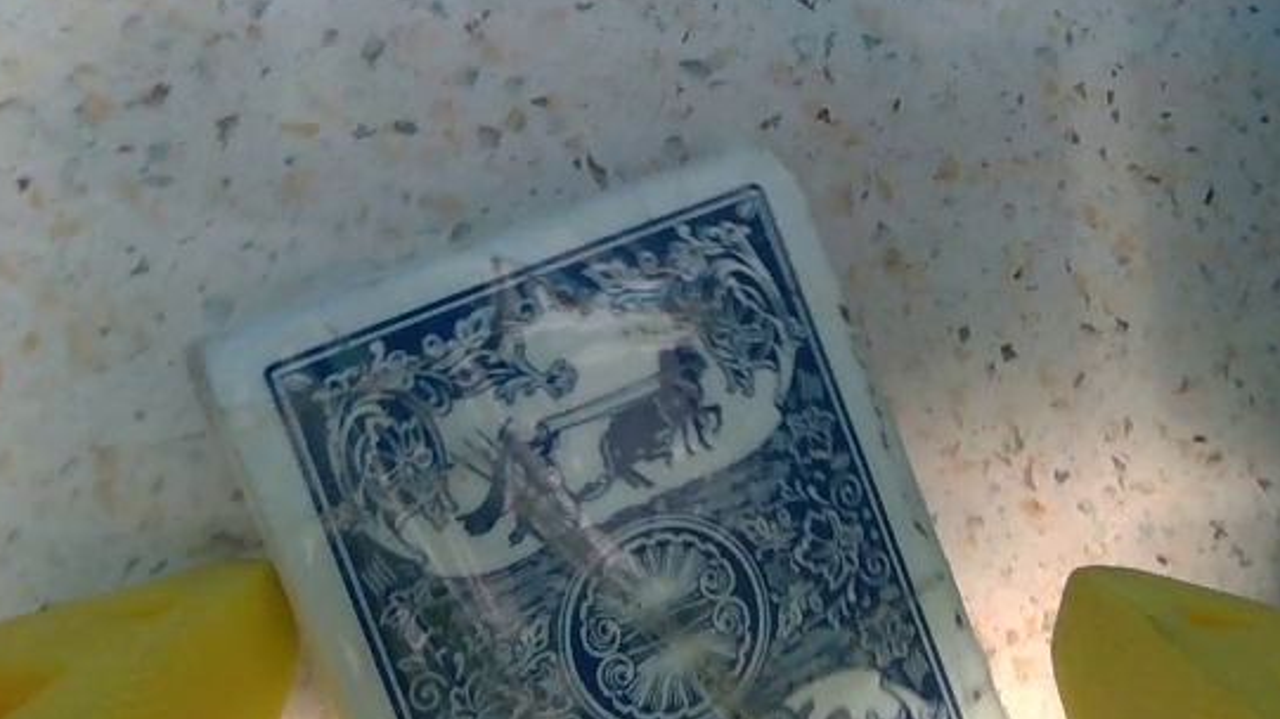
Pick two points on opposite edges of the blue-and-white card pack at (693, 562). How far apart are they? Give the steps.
True size ≈ 6.3 cm
Edge pixels: (340, 701), (910, 477)
Apparent size = sqrt((910 - 340)^2 + (701 - 477)^2) = 612 px
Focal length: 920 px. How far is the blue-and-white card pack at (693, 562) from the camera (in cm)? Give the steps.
Depth = focal length * true size / apparent size = 920 * 6.3 / 612 = 9.5 cm
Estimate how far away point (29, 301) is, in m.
0.099
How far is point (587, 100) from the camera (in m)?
0.118
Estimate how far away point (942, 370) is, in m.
0.128
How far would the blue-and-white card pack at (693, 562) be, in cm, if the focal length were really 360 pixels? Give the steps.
Depth = focal length * true size / apparent size = 360 * 6.3 / 612 = 3.7 cm
